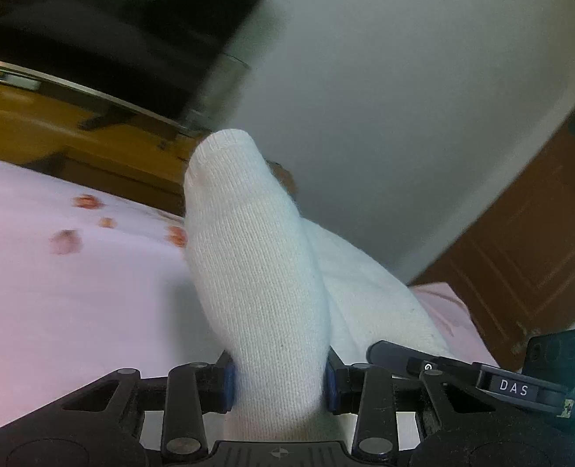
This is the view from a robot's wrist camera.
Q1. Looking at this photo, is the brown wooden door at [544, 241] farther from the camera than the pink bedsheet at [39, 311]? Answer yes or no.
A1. yes

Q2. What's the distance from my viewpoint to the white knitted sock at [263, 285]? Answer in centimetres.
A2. Close to 13.1 centimetres.

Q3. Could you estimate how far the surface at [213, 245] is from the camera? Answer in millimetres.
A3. Maybe 143 millimetres.

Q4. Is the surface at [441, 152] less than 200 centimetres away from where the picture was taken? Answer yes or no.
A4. yes

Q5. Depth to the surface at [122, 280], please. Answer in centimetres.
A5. Looks like 31.4 centimetres.

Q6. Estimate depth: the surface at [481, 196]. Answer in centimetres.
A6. Roughly 164.6 centimetres.

